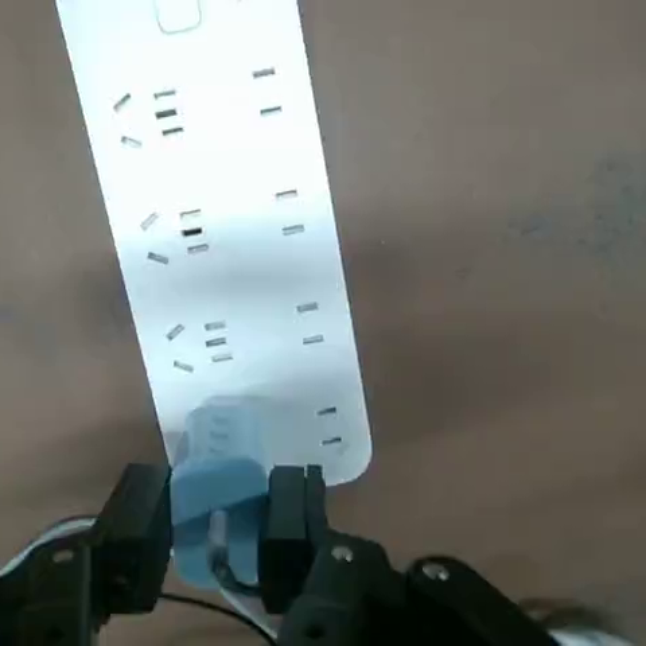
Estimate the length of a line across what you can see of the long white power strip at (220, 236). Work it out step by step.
Actual size ≈ 8.0 cm
Endpoints: (118, 255), (333, 217)
Size in pixels = √((333 - 118)² + (255 - 217)²) = 218 px
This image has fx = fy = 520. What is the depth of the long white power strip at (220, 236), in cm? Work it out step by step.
Distance from the camera = focal length × actual size / size in pixels = 520 × 8.0 / 218 = 19.1 cm
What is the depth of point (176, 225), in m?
0.189
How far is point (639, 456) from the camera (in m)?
0.234
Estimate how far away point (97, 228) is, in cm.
21.1
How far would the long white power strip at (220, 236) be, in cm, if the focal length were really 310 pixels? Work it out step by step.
Distance from the camera = focal length × actual size / size in pixels = 310 × 8.0 / 218 = 11.4 cm
